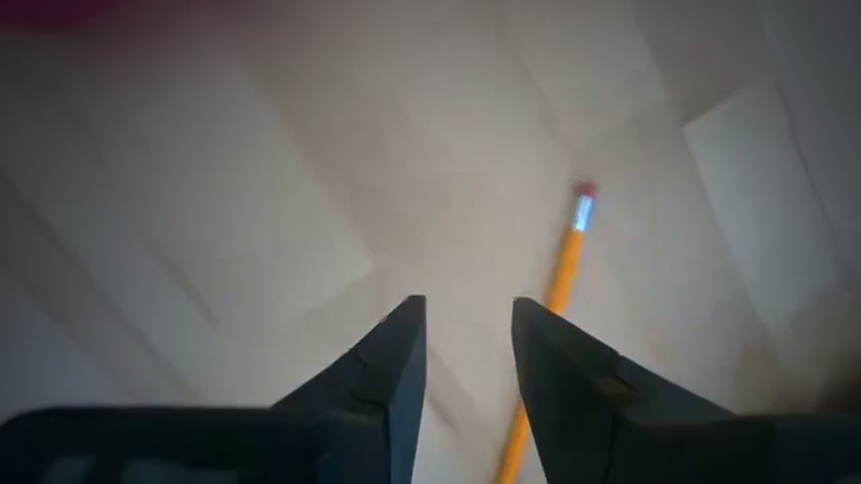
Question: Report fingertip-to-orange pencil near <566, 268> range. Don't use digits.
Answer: ten centimetres

